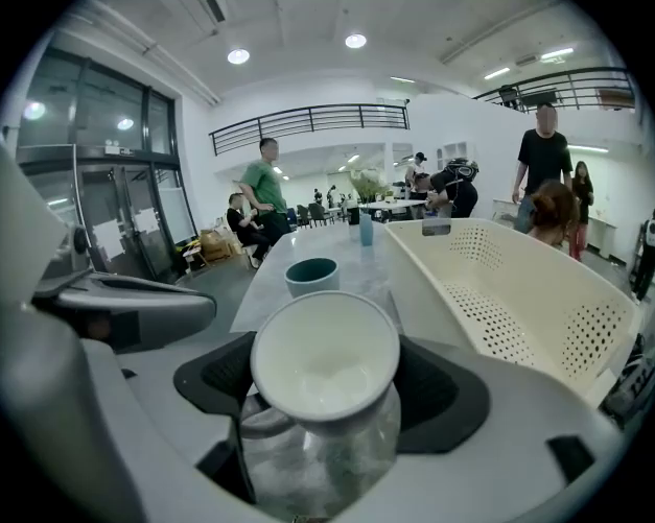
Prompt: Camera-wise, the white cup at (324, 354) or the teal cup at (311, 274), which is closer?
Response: The white cup.

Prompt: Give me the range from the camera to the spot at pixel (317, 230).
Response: 101.3 centimeters.

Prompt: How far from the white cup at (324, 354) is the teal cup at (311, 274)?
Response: 18.5 centimeters.

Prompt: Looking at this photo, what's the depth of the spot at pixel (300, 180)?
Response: 507.8 centimeters.

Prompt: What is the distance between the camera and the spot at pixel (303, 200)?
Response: 528.5 centimeters.

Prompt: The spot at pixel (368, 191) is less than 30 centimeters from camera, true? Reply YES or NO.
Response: NO.

